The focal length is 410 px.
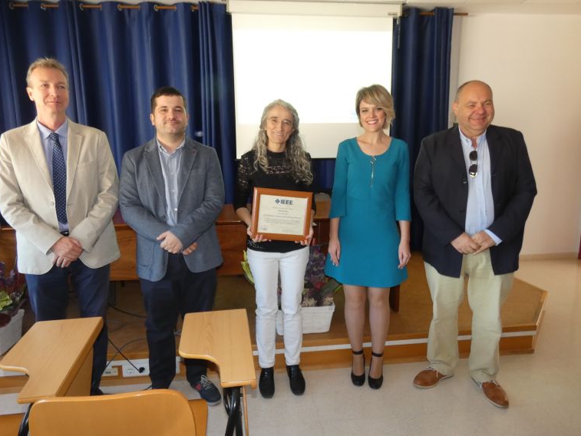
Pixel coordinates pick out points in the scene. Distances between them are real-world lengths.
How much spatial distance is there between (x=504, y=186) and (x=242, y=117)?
8.90 feet

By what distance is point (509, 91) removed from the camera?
4449 mm

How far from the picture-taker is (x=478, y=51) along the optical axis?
438 centimetres

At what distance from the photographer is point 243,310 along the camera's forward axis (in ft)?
5.06

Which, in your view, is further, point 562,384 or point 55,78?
point 562,384

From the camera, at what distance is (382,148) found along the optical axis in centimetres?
204

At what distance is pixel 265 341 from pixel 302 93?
111 inches

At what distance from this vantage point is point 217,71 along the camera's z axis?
156 inches

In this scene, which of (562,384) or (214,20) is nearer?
(562,384)

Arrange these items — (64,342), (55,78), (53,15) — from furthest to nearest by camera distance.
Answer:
(53,15) → (55,78) → (64,342)

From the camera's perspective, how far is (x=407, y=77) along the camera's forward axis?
421 centimetres

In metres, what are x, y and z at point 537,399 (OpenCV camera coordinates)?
(1.33, 0.98, 2.23)

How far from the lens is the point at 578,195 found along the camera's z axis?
188 inches

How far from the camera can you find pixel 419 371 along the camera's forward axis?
2455 mm

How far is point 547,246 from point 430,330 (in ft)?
11.1

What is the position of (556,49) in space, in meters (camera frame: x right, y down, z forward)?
(2.85, -1.81, 4.43)

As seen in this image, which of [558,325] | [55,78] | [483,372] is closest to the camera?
[55,78]

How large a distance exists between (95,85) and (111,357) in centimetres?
274

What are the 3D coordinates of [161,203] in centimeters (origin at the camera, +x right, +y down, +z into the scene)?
(-62, -7, 193)

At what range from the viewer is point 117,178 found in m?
2.09

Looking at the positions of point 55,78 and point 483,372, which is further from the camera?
point 483,372

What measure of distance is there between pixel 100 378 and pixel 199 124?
264cm

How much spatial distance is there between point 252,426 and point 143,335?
3.40 feet
